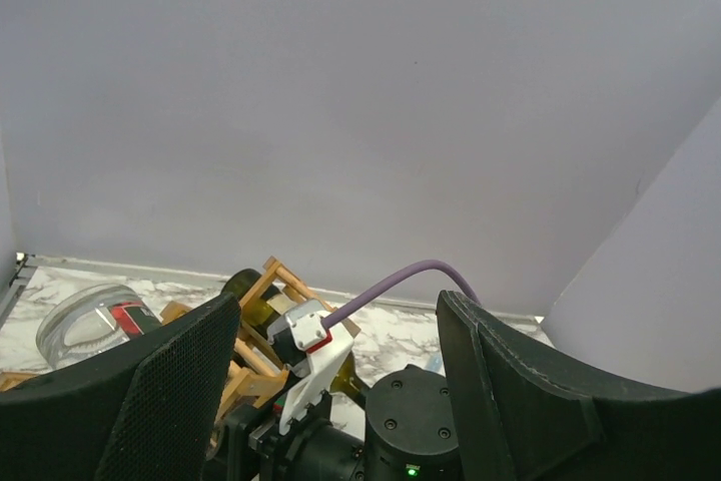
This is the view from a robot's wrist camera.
How far must the jaws travel forward to reach the level of the bottle seen at x=346, y=383? -> 14.0 centimetres.
